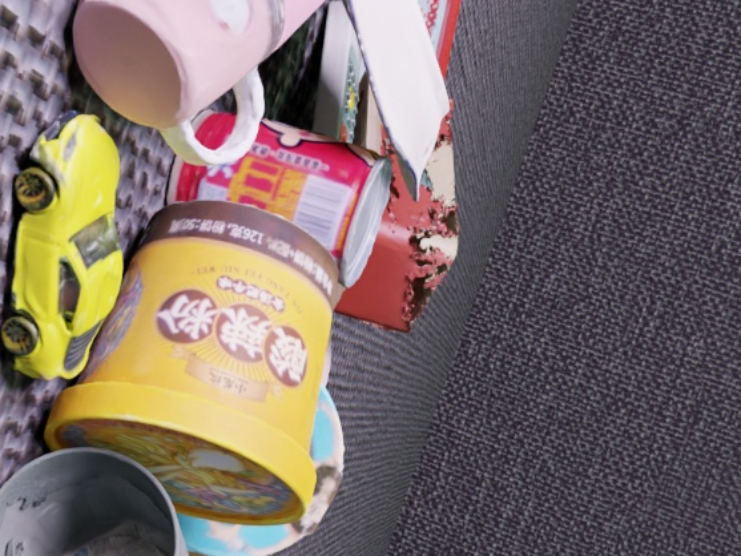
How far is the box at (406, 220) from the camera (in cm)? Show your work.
Edges: (451, 114), (393, 330)
Physical span ~ 14.5 cm
Span in pixels = sqrt((451 - 393)**2 + (330 - 114)**2) = 224 px
Focal length ~ 1220 px
Depth = focal length * physical span / span in pixels = 1220 * 14.5 / 224 = 79.0 cm
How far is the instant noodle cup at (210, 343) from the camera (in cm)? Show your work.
Edges: (306, 232), (174, 506)
Physical span ~ 13.6 cm
Span in pixels = sqrt((306 - 174)**2 + (506 - 232)**2) = 304 px
Depth = focal length * physical span / span in pixels = 1220 * 13.6 / 304 = 54.6 cm
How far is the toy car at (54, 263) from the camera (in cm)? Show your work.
Edges: (78, 113), (54, 380)
Physical span ~ 10.0 cm
Span in pixels = sqrt((78 - 54)**2 + (380 - 113)**2) = 268 px
Depth = focal length * physical span / span in pixels = 1220 * 10.0 / 268 = 45.5 cm
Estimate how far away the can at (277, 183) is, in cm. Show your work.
Edges: (175, 161), (371, 253)
Physical span ~ 10.4 cm
Span in pixels = sqrt((371 - 175)**2 + (253 - 161)**2) = 217 px
Depth = focal length * physical span / span in pixels = 1220 * 10.4 / 217 = 58.5 cm
